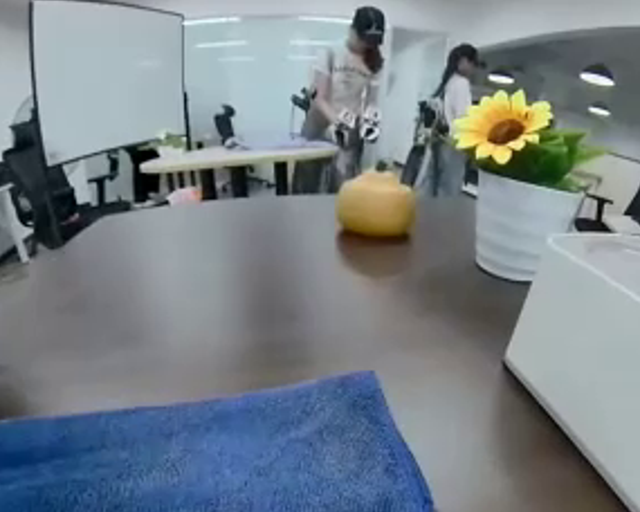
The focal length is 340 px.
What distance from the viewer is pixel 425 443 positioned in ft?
0.450

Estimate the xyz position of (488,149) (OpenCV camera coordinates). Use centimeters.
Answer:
(14.1, -10.3, 28.9)

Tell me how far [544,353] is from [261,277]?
0.820ft

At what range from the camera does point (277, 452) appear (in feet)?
0.439

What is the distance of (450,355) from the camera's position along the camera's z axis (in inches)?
7.93

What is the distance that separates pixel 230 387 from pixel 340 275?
0.538 feet

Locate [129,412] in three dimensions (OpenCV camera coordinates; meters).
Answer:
(-0.107, 0.074, 0.168)

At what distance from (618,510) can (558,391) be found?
0.228 ft

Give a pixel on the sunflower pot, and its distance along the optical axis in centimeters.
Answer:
[513, 230], 30.1 centimeters

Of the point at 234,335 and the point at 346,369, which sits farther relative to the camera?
the point at 234,335

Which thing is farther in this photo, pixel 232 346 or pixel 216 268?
pixel 216 268

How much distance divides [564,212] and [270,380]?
0.296 metres

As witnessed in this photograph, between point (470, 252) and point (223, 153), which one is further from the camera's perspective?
point (223, 153)

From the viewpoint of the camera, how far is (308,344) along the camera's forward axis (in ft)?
0.730

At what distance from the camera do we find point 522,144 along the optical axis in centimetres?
26.6

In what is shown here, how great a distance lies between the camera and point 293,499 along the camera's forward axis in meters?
0.111

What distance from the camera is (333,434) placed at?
139mm

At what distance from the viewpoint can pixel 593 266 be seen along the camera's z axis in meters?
0.132
